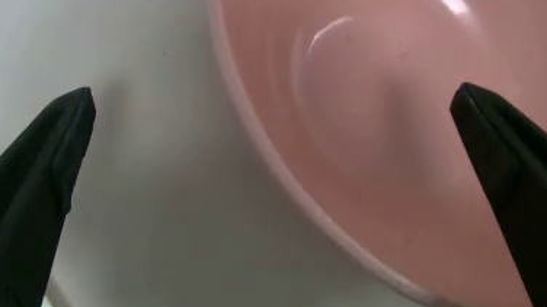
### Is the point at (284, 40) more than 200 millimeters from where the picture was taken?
no

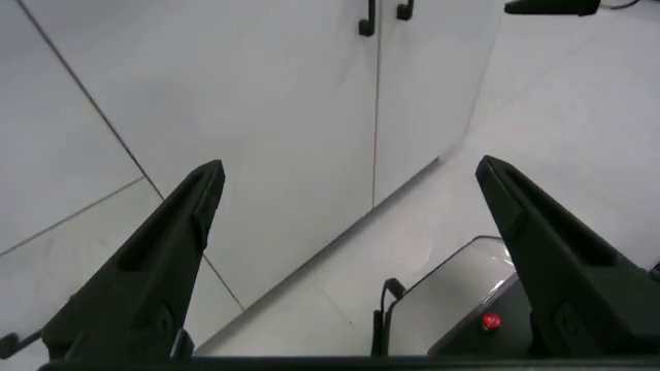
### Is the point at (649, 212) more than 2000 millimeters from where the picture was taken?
no

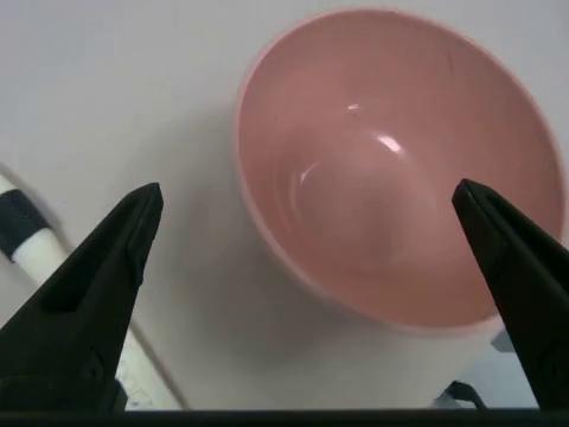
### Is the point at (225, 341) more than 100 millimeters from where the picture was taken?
yes

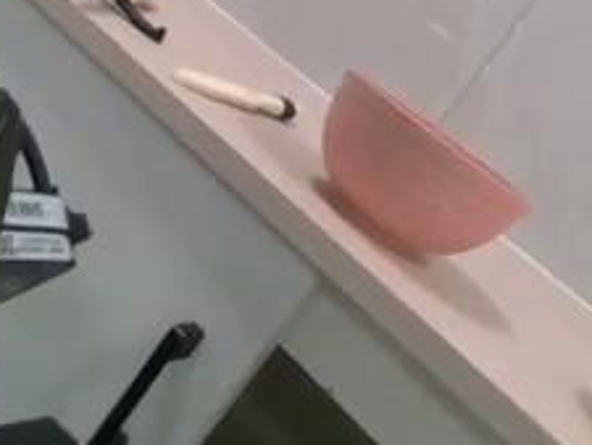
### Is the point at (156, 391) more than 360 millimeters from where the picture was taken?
yes

